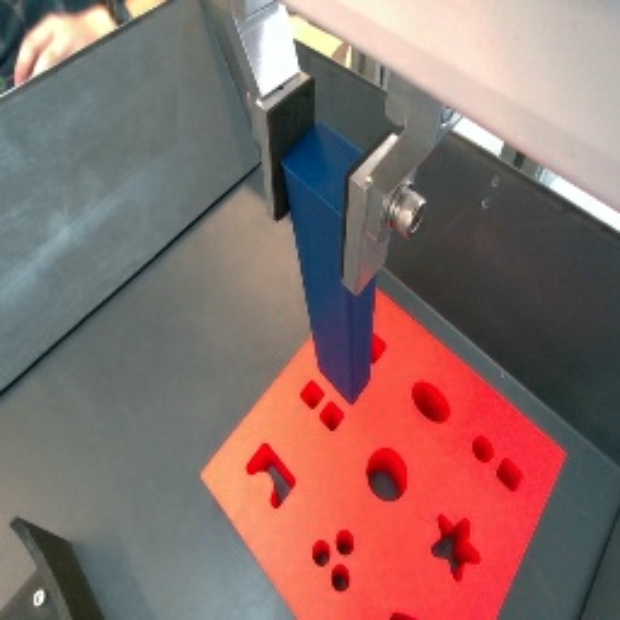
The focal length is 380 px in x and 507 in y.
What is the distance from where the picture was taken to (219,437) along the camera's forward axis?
0.400 metres

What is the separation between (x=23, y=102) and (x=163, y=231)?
191 mm

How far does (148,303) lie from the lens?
18.94 inches

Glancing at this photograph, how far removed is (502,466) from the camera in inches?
13.11

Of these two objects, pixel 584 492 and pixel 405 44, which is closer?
pixel 405 44

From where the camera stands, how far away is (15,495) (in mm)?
384

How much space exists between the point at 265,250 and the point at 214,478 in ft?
0.812

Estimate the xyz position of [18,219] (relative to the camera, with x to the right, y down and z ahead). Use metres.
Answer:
(-0.337, -0.080, 0.442)

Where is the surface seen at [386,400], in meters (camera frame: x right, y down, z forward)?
(0.078, 0.064, 0.355)

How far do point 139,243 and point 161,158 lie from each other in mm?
94

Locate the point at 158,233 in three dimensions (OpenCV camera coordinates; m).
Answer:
(-0.197, -0.078, 0.514)

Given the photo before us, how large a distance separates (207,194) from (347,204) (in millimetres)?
466

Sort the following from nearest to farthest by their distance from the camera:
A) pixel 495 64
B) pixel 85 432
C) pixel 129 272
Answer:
pixel 495 64, pixel 85 432, pixel 129 272

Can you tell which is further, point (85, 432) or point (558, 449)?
point (85, 432)

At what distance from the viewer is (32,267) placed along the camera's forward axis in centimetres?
44.8

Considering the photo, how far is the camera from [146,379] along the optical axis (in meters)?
0.435

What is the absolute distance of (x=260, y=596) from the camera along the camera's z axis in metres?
0.334

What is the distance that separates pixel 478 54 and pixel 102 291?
0.508m

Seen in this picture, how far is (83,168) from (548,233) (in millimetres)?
525

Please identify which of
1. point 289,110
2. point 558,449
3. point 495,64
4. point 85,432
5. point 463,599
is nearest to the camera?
point 495,64

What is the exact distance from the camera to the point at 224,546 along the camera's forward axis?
1.161 feet

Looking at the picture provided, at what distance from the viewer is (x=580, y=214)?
0.317m

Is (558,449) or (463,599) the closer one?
(463,599)
